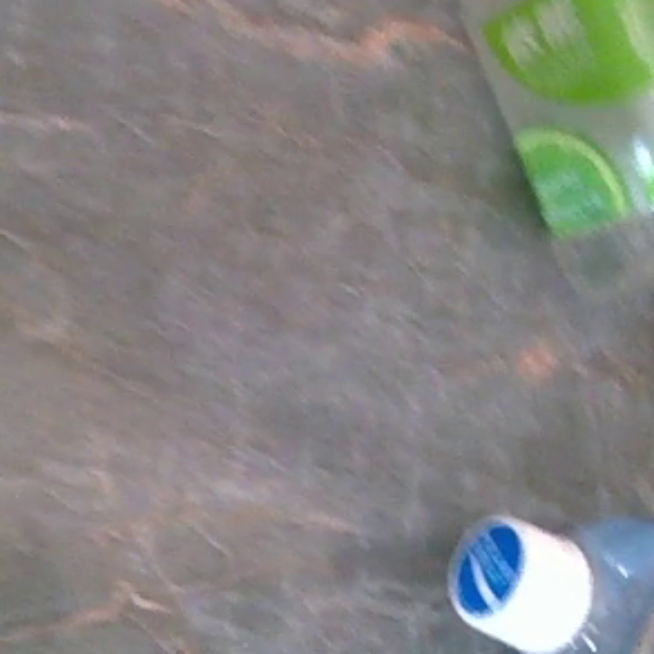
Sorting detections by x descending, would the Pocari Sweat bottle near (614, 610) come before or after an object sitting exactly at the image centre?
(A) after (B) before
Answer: B
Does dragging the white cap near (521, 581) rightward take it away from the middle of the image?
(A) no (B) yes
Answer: B
